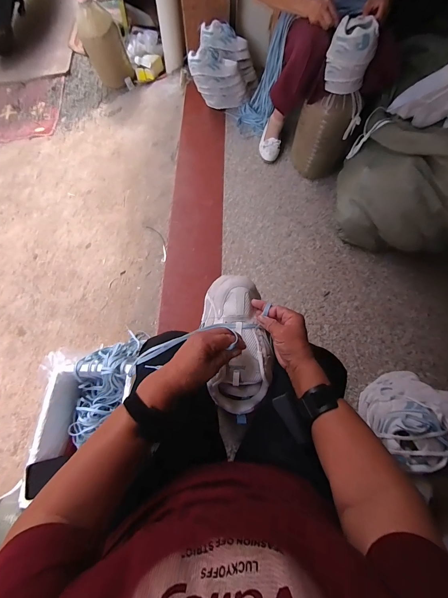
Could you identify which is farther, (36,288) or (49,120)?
(49,120)

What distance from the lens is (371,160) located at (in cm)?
94.2

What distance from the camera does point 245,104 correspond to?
1.322m

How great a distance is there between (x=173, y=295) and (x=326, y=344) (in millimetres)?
557

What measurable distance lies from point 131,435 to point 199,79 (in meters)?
1.442

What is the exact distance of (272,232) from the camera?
1101 mm

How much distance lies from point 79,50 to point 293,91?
1.485 metres

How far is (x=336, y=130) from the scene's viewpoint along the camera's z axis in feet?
3.295

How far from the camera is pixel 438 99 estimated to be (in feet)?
2.586

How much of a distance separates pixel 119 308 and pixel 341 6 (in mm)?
1276

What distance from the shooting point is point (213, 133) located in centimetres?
131.2

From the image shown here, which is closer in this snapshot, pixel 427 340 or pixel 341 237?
pixel 427 340

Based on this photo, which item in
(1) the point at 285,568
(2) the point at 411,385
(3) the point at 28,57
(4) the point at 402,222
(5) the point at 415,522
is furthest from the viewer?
(3) the point at 28,57

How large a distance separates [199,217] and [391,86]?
836 millimetres

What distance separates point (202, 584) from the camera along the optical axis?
0.733 feet

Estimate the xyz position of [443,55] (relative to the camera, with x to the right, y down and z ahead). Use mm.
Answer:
(758, -842, 950)

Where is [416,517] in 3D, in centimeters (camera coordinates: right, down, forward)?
(19.1, 21.7, 27.3)

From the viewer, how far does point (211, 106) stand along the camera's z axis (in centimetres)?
135.0

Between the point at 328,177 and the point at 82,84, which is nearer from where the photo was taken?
the point at 328,177

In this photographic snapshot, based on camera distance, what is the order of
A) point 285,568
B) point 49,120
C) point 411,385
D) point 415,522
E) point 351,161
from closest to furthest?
point 285,568, point 415,522, point 411,385, point 351,161, point 49,120

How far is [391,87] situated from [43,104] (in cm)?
170.4

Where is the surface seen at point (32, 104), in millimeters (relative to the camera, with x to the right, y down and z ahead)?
(-1048, -1062, 1536)

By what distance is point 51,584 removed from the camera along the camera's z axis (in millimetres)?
242
